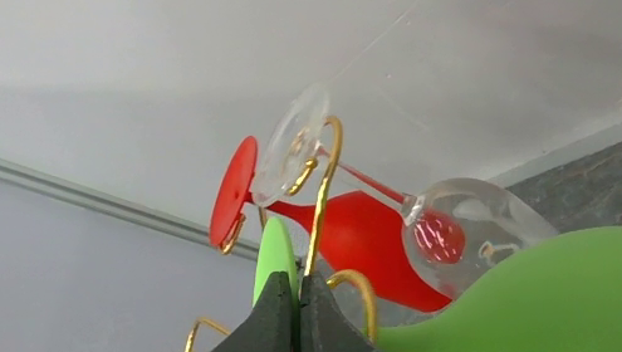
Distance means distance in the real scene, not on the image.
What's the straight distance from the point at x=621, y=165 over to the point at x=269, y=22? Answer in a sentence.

Measured point to point, the point at x=621, y=165 and the point at x=269, y=22 are 34.8cm apart.

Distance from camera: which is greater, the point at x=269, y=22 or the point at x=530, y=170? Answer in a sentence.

Between the point at x=269, y=22 and the point at x=530, y=170, the more distant from the lens is the point at x=530, y=170.

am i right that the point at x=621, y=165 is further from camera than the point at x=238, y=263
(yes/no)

No

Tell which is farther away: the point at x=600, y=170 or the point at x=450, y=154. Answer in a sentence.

For the point at x=600, y=170 versus the point at x=450, y=154, the deeper object is the point at x=450, y=154.

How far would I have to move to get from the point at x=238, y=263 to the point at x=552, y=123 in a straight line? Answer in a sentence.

The distance of the point at x=238, y=263 from the point at x=552, y=123 is about 67.8cm.

